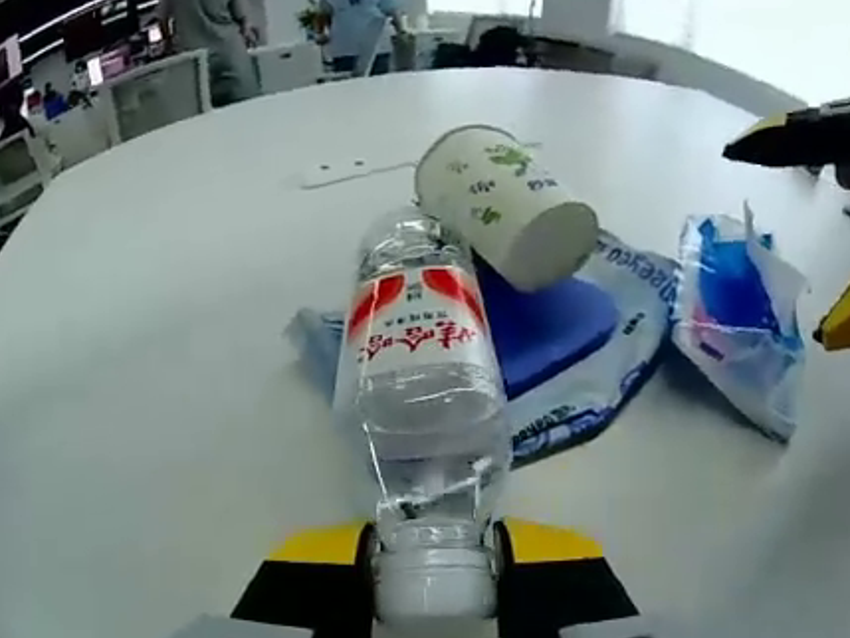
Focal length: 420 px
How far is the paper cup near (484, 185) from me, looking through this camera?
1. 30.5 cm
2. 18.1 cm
2. 18.1 cm
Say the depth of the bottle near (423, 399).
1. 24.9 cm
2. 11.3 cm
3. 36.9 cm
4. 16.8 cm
2. 11.3 cm
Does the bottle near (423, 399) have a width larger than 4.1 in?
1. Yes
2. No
2. No
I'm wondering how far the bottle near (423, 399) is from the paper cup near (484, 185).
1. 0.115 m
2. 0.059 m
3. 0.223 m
1. 0.115 m
